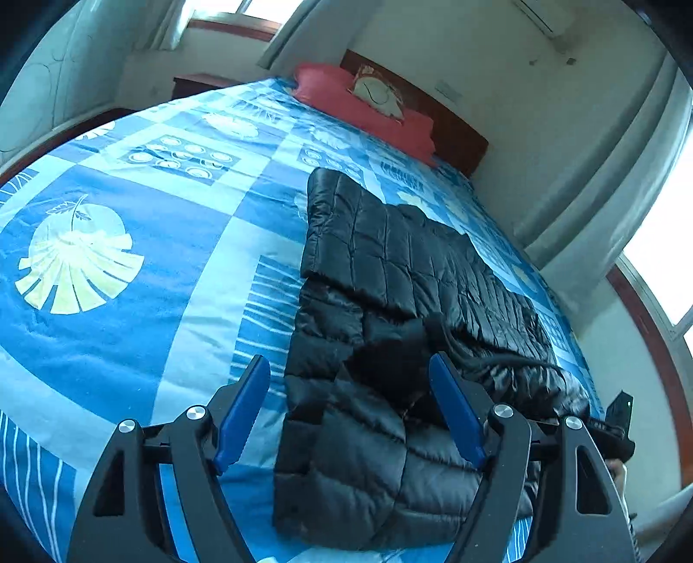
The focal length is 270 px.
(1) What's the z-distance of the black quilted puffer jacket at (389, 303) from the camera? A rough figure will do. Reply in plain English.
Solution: The depth of the black quilted puffer jacket at (389, 303) is 24 cm.
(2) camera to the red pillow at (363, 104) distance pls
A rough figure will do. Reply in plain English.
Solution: The z-distance from the camera to the red pillow at (363, 104) is 105 cm.
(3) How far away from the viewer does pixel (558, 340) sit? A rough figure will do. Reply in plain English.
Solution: Pixel (558, 340) lies at roughly 63 cm from the camera.
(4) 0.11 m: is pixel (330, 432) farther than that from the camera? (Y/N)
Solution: Y
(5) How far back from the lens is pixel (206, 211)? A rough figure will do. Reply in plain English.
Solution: Measured from the camera, pixel (206, 211) is 25 cm away.
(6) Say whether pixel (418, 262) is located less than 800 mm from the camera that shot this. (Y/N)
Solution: Y
